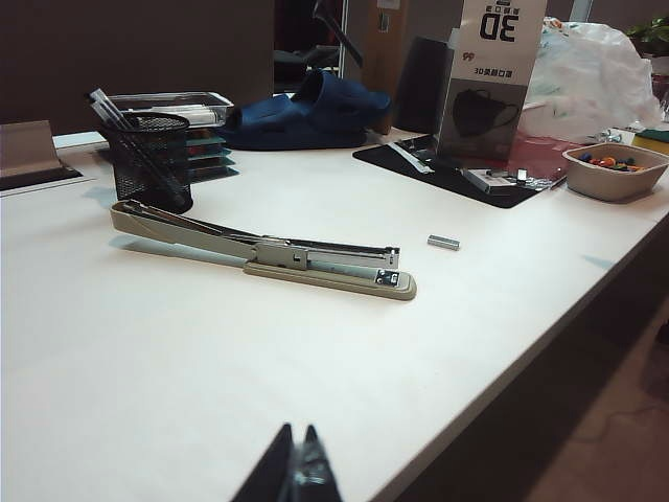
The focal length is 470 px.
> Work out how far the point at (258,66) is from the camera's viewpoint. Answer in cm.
The depth is 89.9 centimetres.
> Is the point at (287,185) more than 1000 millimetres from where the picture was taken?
No.
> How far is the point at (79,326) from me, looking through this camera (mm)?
Depth: 358 millimetres.
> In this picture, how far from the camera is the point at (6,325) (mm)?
The camera is 352 millimetres from the point at (6,325).
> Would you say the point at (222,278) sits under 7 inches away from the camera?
No.
